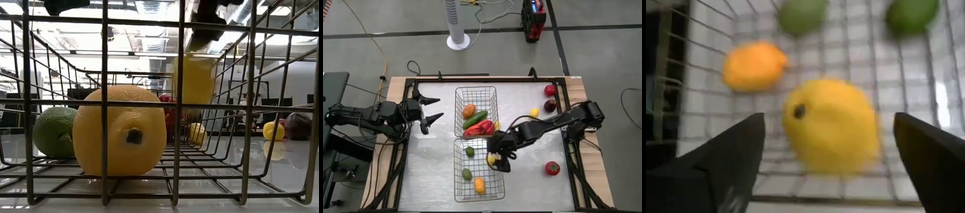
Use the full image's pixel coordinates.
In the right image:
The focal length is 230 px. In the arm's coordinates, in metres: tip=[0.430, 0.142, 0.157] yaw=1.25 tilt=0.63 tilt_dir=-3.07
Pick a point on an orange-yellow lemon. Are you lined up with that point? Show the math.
Orange-yellow lemon: pixel (754, 66)
Spot straight below the gripper: (855, 130)
Offset right in the picture ≈ -0.089 m
Offset up in the picture ≈ 0.060 m
Picture right, in the arm's axes = (cos(yaw), sin(yaw)) = (cos(1.25), sin(1.25)) = (0.315, 0.949)
Picture up, in the arm's axes = (-sin(yaw), cos(yaw)) = (-0.949, 0.315)
Move = offset right * picture right + offset up * picture up = -0.089 * (0.315, 0.949) + 0.060 * (-0.949, 0.315) = (-0.085, -0.066) m
Target = tip + move = (0.430, 0.142) + (-0.085, -0.066) = (0.345, 0.076) m
Distance to move = sqrt((-0.085)^2 + (-0.066)^2) = 0.108 m
Lined up (within 0.02 m)? 0.108 >= 0.02, so no
